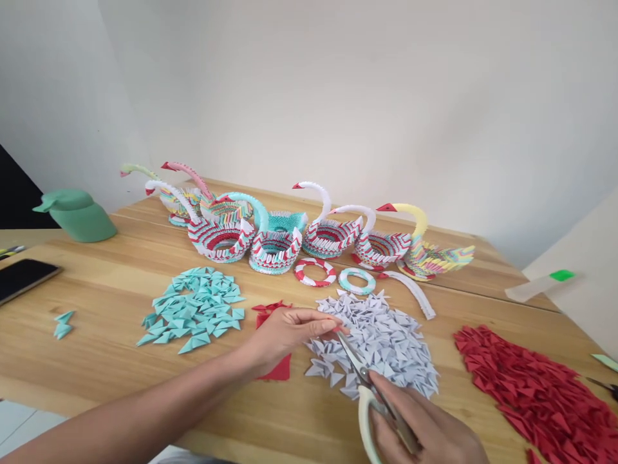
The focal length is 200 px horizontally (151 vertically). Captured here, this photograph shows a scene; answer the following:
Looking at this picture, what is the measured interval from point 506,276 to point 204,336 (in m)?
0.821

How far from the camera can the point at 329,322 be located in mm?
262

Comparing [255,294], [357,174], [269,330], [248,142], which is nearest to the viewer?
[269,330]

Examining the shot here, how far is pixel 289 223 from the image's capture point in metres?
0.559

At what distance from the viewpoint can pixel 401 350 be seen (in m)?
0.355

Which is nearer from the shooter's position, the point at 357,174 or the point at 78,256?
the point at 78,256

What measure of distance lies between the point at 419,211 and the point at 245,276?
0.424 m

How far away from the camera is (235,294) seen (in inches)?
14.67

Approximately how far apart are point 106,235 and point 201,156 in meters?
0.379

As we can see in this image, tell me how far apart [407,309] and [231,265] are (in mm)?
398

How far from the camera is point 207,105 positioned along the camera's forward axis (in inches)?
21.38

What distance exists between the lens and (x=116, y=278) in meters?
0.360

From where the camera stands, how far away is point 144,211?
54.2 cm

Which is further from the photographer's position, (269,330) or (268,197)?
(268,197)

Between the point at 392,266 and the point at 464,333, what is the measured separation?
0.700 feet

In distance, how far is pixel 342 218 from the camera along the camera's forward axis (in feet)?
2.398

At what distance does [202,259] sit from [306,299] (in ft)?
0.837

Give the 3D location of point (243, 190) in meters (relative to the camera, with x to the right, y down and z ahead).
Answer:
(-0.220, -0.186, 0.664)

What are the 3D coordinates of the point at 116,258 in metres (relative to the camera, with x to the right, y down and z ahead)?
(-0.407, 0.075, 0.404)

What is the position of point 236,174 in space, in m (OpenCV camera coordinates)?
(-0.236, -0.247, 0.638)

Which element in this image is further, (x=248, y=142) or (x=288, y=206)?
(x=288, y=206)

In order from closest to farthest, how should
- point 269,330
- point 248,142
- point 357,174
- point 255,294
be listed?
point 269,330 → point 255,294 → point 248,142 → point 357,174

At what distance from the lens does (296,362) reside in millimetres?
310
